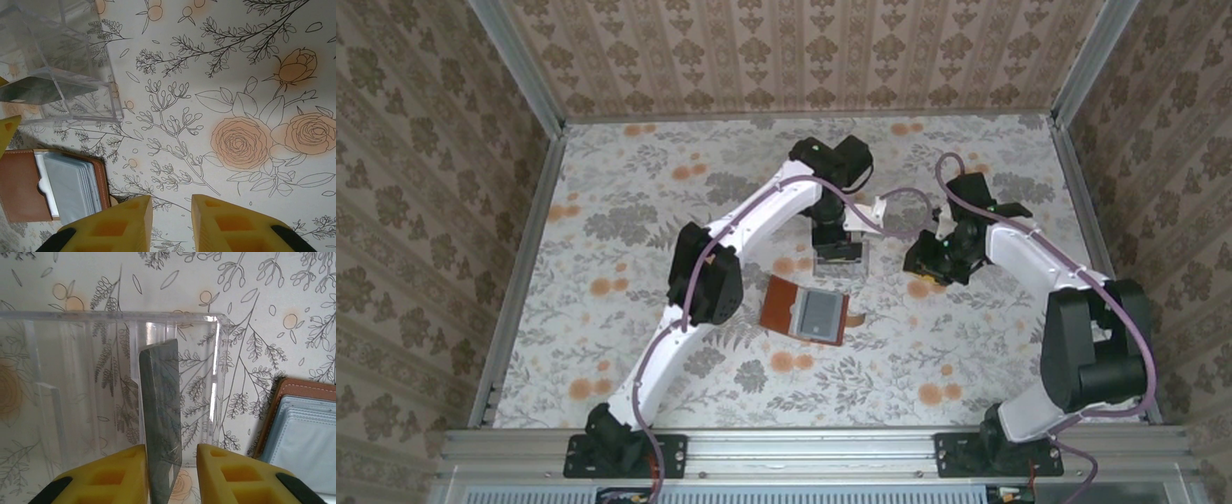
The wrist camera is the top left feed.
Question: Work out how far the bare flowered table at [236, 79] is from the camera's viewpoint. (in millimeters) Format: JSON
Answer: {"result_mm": 126}

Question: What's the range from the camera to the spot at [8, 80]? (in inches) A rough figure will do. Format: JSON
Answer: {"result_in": 9}

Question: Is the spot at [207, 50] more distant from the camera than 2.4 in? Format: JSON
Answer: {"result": true}

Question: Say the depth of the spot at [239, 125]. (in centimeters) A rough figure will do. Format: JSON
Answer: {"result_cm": 13}

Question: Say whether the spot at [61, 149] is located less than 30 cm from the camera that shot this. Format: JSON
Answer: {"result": true}

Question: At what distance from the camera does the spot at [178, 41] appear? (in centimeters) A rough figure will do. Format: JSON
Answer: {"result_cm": 13}

